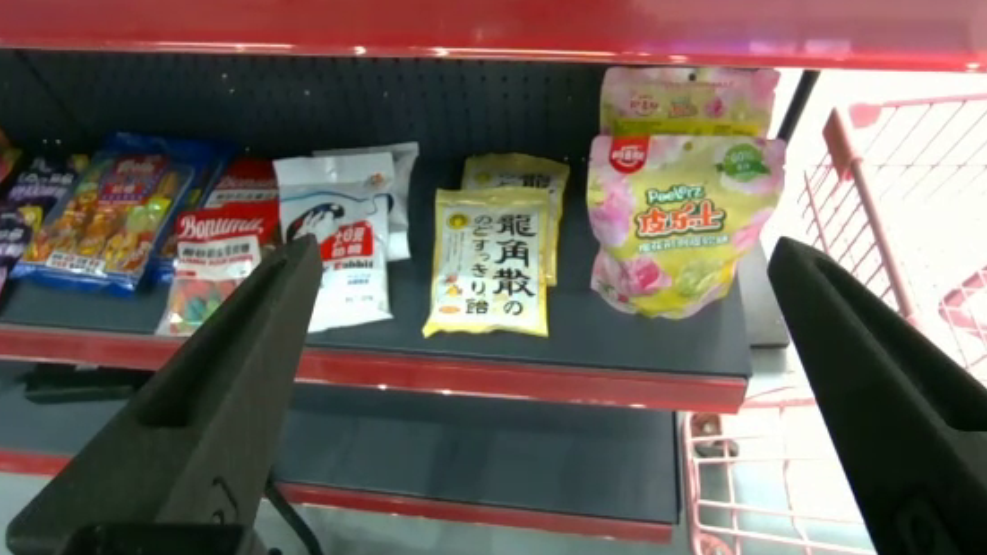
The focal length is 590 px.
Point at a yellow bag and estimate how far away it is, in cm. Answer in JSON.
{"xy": [489, 278], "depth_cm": 64.3}
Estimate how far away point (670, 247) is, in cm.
56.1
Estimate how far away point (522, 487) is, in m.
0.930
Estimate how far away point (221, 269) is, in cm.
66.2
